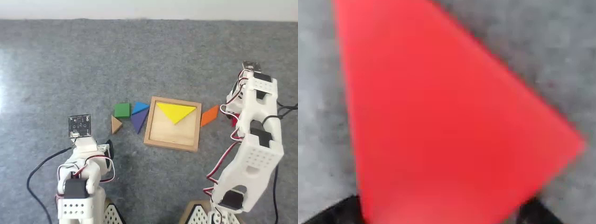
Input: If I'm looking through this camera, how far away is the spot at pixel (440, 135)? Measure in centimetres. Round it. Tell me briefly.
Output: Roughly 10 cm.
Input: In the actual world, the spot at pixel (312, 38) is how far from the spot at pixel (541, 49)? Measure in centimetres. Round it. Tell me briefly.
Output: approx 4 cm
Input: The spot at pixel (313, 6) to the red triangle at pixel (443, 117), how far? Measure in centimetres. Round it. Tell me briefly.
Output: approx 3 cm
